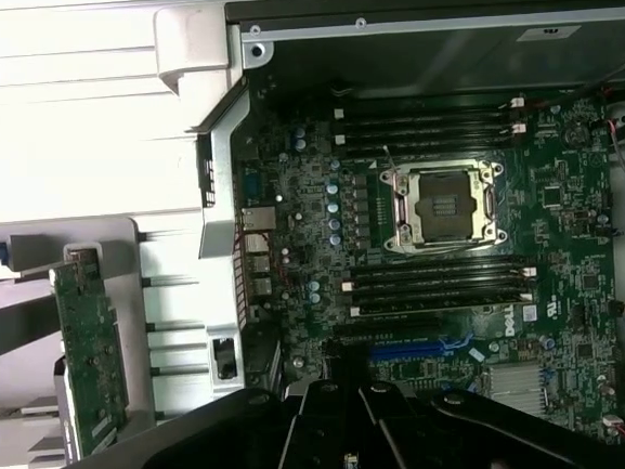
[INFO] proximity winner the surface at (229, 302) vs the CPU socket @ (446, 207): the surface at (229, 302)
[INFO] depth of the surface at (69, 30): 364 millimetres
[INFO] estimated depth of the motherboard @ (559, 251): 351 millimetres
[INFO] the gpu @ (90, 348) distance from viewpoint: 313 millimetres
